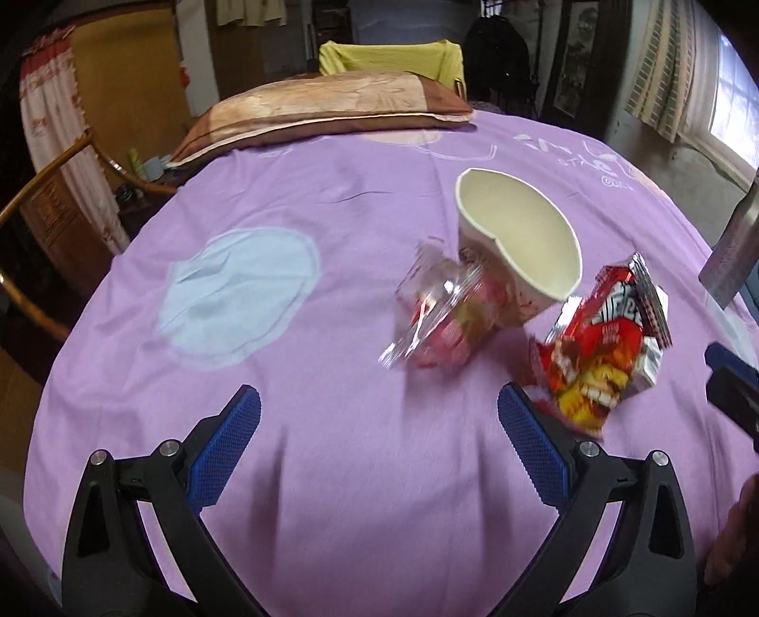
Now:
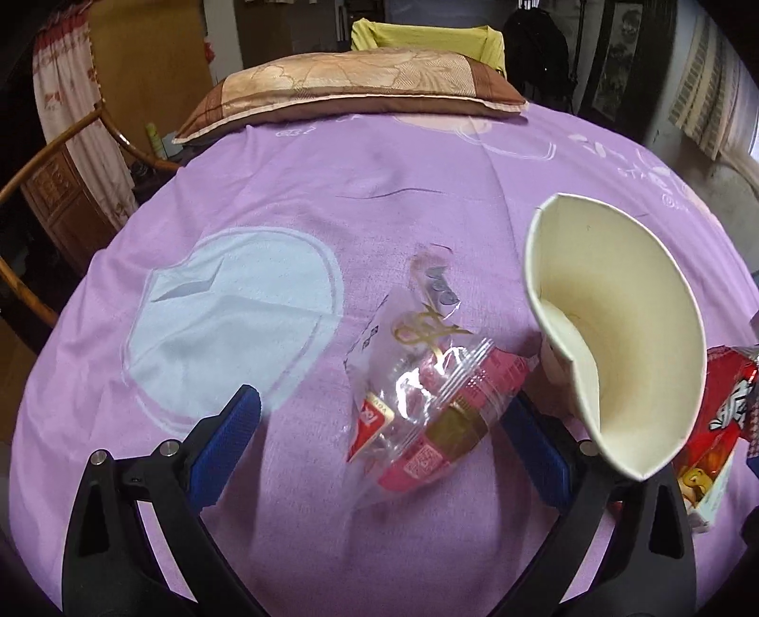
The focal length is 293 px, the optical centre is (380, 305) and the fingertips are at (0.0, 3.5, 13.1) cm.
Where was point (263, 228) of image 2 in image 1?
[259, 228]
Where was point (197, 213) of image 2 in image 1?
[204, 220]
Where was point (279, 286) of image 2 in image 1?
[274, 263]
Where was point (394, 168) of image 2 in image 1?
[357, 177]
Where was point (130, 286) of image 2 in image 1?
[153, 275]
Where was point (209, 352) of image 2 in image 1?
[224, 311]
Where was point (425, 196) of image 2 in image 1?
[381, 197]
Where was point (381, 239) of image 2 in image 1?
[347, 227]
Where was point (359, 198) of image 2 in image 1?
[330, 202]
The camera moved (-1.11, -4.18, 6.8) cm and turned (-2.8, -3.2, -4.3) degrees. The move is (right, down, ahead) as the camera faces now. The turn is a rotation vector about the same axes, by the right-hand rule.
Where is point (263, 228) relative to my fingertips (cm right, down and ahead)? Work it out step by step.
Same point in image 1: (259, 228)
Lens distortion: too large to triangulate
Depth: about 20.5 cm
Right of the camera: about -8.9 cm
Down from the camera: about -5.9 cm
From the fingertips = (right, down, depth) - fingertips = (-8.9, -5.9, 20.5) - (0.0, 3.5, 13.1) = (-8.9, -9.4, 7.4) cm
Between the fingers? no
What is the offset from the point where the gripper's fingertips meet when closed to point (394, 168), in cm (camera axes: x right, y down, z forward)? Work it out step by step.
Same point in image 1: (357, 177)
Lens distortion: too large to triangulate
Depth: about 25.5 cm
Right of the camera: about 1.4 cm
Down from the camera: about -12.9 cm
From the fingertips = (right, down, depth) - fingertips = (1.4, -12.9, 25.5) - (0.0, 3.5, 13.1) = (1.4, -16.4, 12.4) cm
Between the fingers? no
